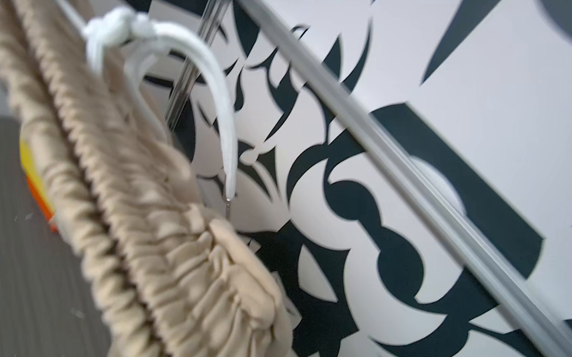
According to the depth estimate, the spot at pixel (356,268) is 509 mm from the camera.
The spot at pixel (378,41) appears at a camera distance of 477 mm.
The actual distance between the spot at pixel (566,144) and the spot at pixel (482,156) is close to 70 mm.
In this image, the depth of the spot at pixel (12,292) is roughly 344 mm.
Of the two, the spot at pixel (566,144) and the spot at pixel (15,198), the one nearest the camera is the spot at pixel (566,144).
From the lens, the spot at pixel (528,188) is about 376 mm away.
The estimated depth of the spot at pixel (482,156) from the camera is 401 mm.
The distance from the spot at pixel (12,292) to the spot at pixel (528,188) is 703 mm.
